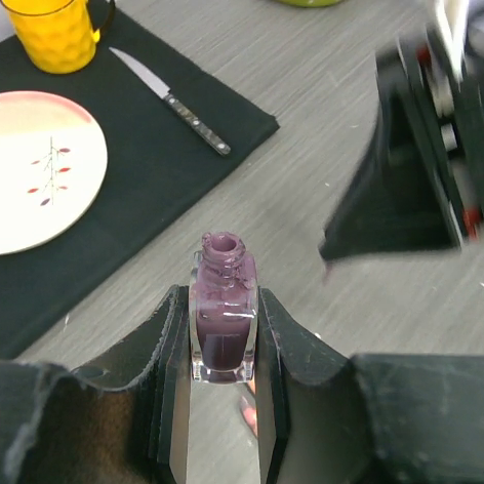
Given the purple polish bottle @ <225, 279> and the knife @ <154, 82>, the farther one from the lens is the knife.
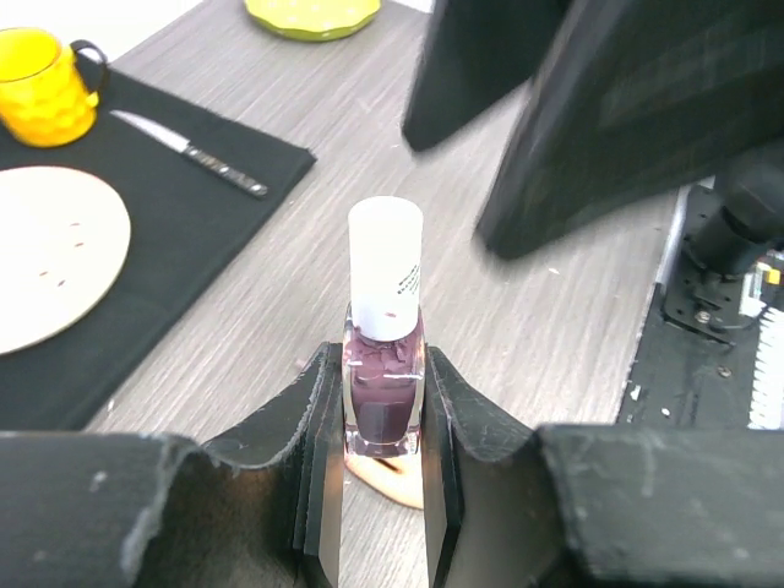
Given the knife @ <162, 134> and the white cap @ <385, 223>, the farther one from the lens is the knife.
